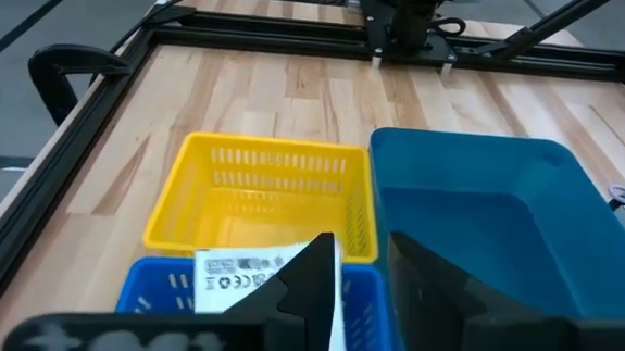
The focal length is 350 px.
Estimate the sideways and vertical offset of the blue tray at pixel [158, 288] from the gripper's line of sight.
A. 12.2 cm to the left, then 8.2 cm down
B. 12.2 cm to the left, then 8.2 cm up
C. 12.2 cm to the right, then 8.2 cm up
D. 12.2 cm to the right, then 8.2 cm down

A. 12.2 cm to the left, then 8.2 cm down

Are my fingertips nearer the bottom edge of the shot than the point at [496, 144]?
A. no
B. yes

B. yes

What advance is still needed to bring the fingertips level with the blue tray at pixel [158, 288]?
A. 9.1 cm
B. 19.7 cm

A. 9.1 cm

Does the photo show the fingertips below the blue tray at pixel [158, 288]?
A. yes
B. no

B. no

